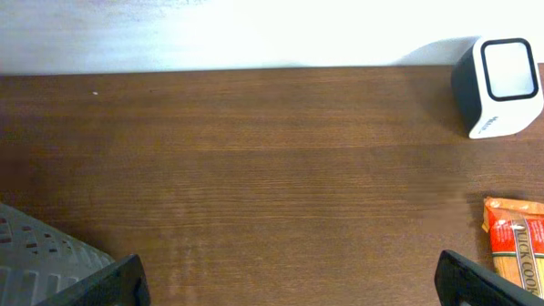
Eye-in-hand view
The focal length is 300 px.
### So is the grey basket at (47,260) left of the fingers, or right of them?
Left, as far as I can tell.

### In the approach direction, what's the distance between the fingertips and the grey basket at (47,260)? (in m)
Approximately 0.093 m.

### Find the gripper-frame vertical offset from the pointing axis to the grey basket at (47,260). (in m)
Go 0.087 m down.

